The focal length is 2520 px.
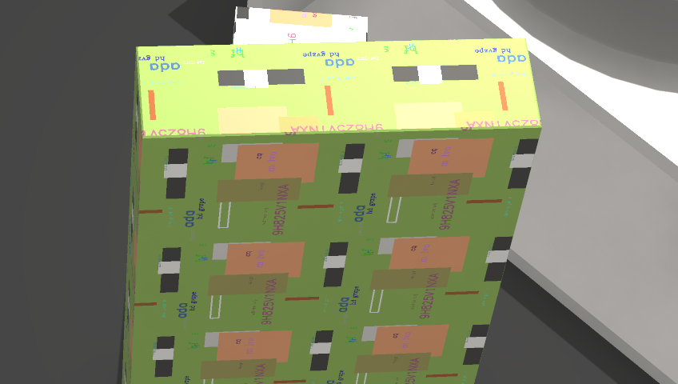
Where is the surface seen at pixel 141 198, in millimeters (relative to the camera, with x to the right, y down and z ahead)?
(-91, 3, 1162)

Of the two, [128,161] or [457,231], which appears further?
[128,161]

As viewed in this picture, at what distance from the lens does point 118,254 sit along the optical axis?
1.45 m

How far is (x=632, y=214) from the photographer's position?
4.875 feet

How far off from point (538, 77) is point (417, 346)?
29.6cm

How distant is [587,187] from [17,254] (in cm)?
33.7

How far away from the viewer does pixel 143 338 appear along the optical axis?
4.143 ft

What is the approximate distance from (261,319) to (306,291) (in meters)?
0.03

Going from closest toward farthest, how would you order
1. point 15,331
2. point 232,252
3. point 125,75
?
point 232,252, point 15,331, point 125,75

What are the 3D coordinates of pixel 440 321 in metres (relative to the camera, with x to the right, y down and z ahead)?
(0.051, 0.065, 1.278)

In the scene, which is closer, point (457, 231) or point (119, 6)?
point (457, 231)

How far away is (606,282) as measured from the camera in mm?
1457

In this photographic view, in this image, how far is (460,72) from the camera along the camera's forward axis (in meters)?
1.16

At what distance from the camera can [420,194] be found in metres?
1.18

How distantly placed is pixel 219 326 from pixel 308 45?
0.571ft

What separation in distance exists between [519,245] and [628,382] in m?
0.10

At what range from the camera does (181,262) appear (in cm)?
121.0

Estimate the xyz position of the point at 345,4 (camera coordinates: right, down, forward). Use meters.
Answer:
(0.004, -0.116, 1.557)

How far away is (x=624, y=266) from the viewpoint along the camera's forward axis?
1464 millimetres

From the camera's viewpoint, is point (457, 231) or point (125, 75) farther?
point (125, 75)

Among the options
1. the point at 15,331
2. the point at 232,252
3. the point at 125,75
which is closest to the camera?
the point at 232,252

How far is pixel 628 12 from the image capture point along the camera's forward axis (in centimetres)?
134.2
